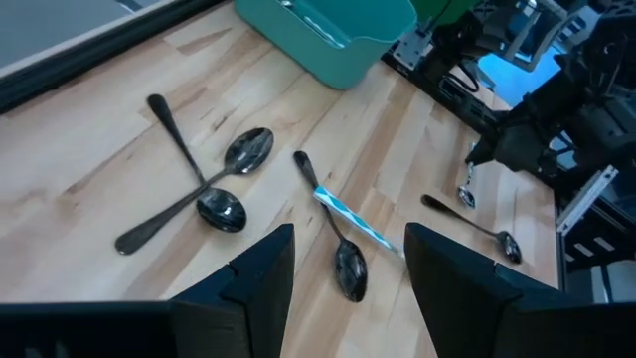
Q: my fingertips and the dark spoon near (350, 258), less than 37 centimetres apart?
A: Yes.
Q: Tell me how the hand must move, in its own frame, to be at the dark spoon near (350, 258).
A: 2.2 centimetres to the right, 15.3 centimetres down, 22.2 centimetres forward.
